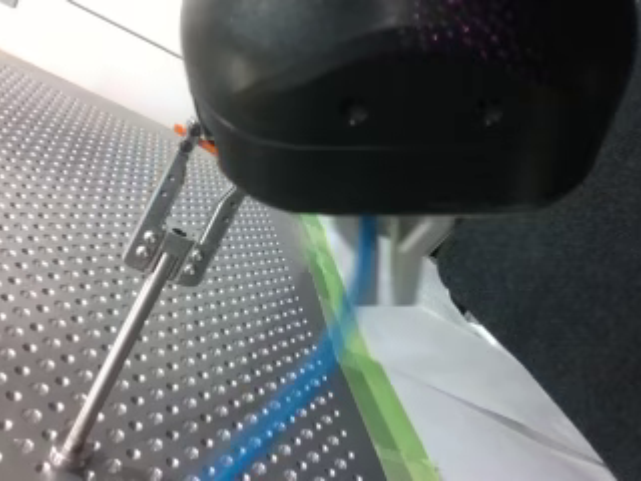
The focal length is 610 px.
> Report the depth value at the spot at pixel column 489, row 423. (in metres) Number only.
0.554
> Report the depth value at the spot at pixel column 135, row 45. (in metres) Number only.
1.225
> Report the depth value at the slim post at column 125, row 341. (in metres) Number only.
0.259
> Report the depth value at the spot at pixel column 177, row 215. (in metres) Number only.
0.599
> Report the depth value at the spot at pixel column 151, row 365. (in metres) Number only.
0.370
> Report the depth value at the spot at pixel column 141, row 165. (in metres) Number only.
0.674
